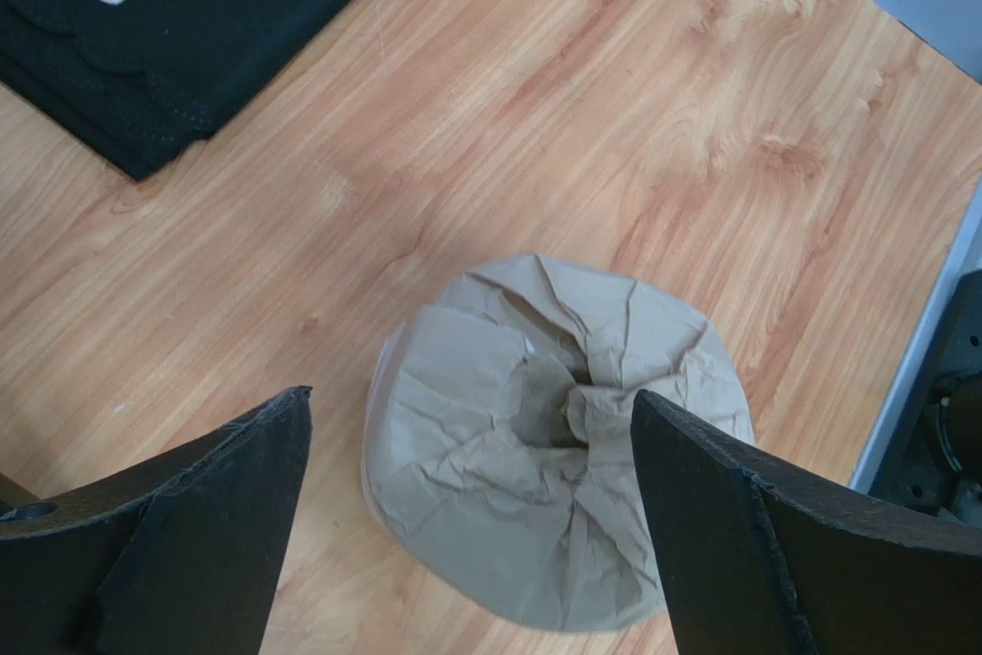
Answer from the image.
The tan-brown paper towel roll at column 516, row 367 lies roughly 1.6 cm from the fingertips.
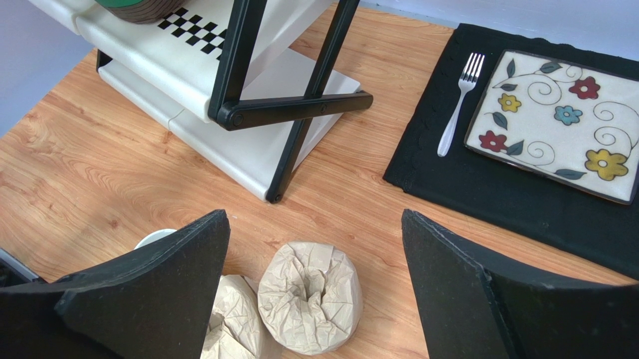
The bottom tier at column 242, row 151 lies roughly 37.5 cm from the fingertips.
